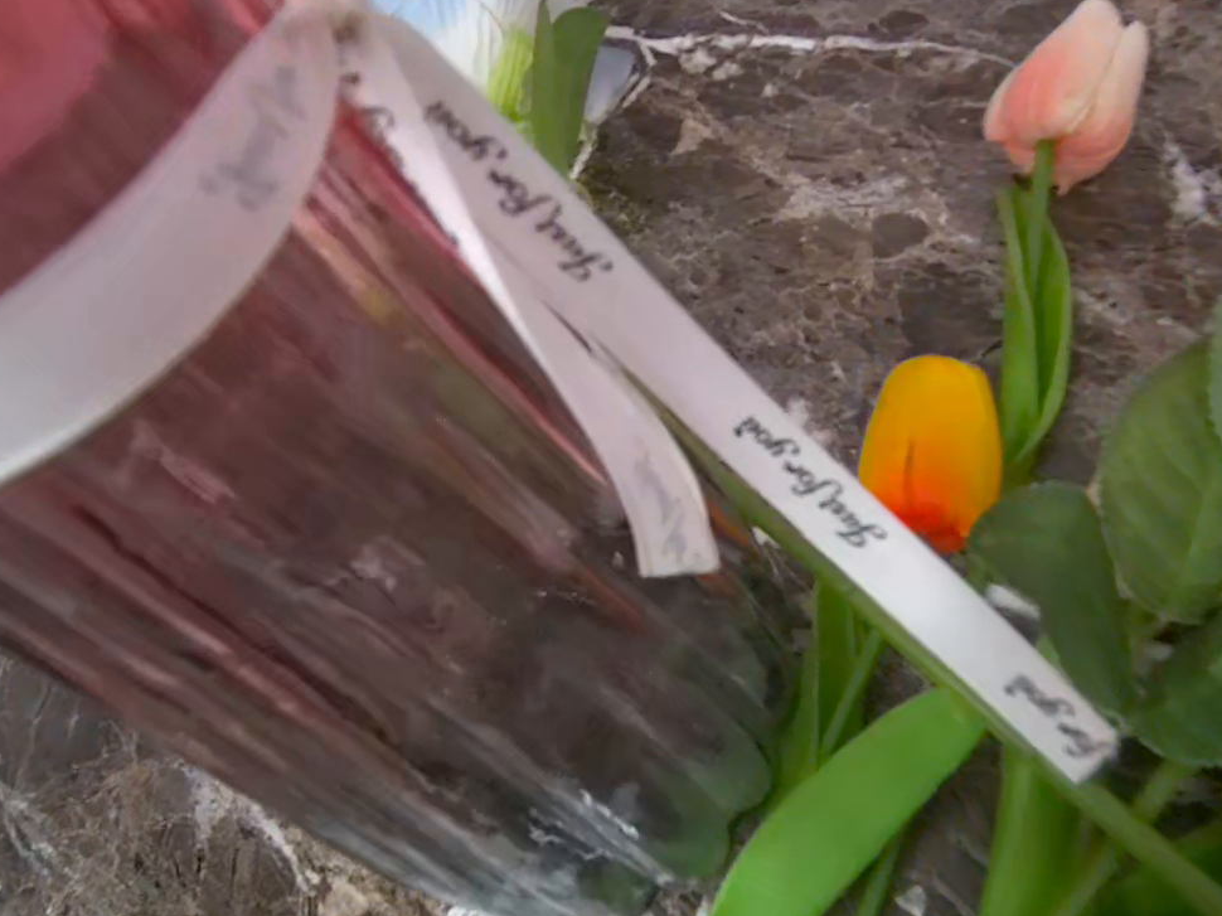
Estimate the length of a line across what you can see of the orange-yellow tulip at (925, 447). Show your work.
True span ≈ 3.2 cm
Edge pixels: (867, 428), (1001, 473)
Span in the image = √((1001 − 867)² + (473 − 428)²) = 141 px
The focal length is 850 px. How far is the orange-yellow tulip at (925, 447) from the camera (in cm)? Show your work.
Depth = focal length × true span ÷ span in the image = 850 × 3.2 ÷ 141 = 19.3 cm
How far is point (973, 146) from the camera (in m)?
0.26
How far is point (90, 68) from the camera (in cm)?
5.9
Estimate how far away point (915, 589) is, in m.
0.12
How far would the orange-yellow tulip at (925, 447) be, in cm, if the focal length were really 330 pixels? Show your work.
Depth = focal length × true span ÷ span in the image = 330 × 3.2 ÷ 141 = 7.5 cm
